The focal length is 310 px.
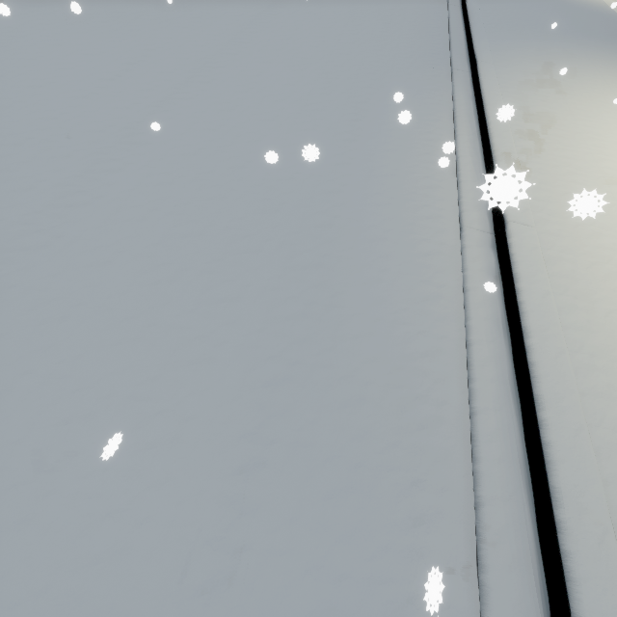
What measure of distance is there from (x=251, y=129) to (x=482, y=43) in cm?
620

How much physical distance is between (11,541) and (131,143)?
410 cm

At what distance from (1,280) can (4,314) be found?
1.27ft

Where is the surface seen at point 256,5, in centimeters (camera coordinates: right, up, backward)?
(-122, 718, -730)

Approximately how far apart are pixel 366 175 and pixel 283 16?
19.4 feet

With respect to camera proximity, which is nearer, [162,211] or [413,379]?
[413,379]

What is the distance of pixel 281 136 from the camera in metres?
4.43

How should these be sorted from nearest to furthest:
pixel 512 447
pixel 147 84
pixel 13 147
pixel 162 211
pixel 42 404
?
pixel 42 404
pixel 512 447
pixel 162 211
pixel 13 147
pixel 147 84

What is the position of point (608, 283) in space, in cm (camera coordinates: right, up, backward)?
(312, 26, -320)

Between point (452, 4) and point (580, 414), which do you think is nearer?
point (580, 414)

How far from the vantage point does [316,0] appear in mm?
8070

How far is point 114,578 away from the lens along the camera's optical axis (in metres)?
1.79

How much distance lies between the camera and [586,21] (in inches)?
364

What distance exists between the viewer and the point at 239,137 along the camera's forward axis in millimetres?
4309

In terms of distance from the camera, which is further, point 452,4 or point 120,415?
point 452,4

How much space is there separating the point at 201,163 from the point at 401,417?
3697 mm

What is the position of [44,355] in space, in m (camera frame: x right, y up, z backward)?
(-2.05, -0.36, -2.40)

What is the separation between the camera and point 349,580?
1908 millimetres

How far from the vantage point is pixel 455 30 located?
7.84 metres

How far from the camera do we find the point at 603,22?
9.43 meters

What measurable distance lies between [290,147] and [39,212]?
3.05 m

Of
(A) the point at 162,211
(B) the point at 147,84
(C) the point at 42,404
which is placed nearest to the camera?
(C) the point at 42,404

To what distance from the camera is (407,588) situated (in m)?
1.91
